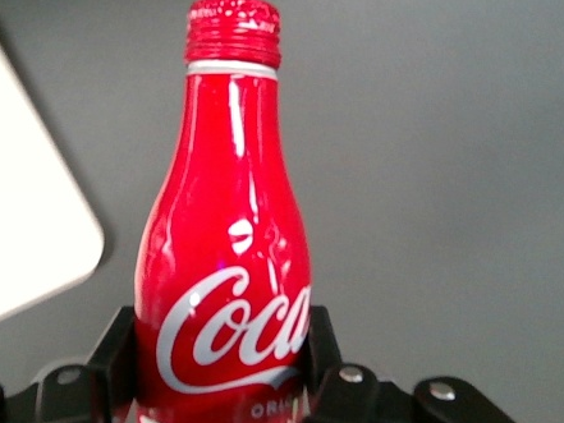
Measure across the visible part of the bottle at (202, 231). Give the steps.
Physical span ~ 4.2 cm
Endpoints: (145, 231), (303, 231)
Span in the image = 303 - 145 = 158 px
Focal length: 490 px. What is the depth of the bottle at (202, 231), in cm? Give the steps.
Distance = focal length * physical span / span in the image = 490 * 4.2 / 158 = 13.0 cm
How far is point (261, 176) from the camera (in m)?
0.127
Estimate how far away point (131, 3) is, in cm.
42.3
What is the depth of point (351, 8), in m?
0.430
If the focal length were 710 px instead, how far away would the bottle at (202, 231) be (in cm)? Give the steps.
Distance = focal length * physical span / span in the image = 710 * 4.2 / 158 = 18.9 cm
